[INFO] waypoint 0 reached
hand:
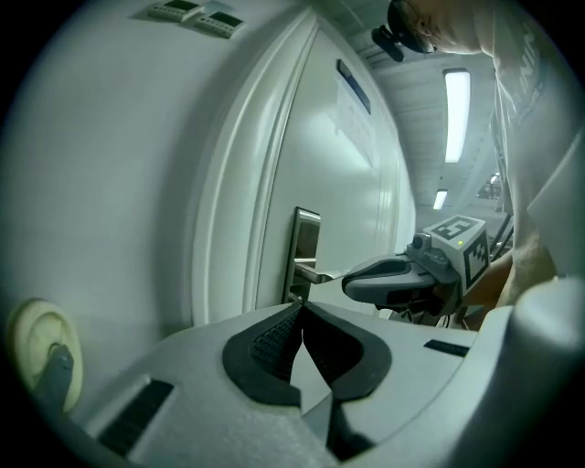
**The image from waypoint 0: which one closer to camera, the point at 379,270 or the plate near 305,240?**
The point at 379,270

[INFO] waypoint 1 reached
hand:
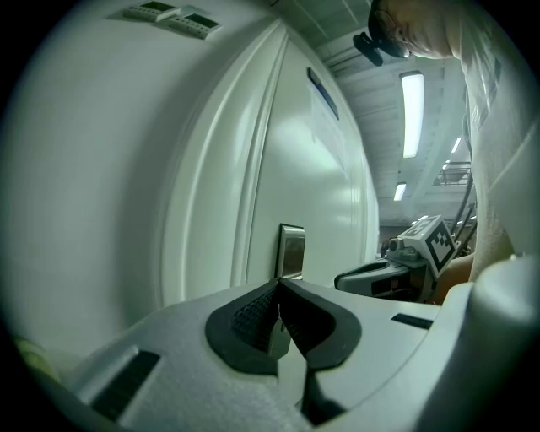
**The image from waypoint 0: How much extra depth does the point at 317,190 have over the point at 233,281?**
Around 121 mm

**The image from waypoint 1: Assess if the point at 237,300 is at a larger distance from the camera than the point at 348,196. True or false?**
False

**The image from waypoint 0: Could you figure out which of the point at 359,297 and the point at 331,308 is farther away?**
The point at 359,297

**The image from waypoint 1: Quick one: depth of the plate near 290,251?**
Around 225 mm

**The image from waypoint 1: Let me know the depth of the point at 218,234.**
Around 130 mm

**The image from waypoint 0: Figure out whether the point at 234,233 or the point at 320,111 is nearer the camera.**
The point at 234,233

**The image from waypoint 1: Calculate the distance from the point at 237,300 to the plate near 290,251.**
Around 168 mm

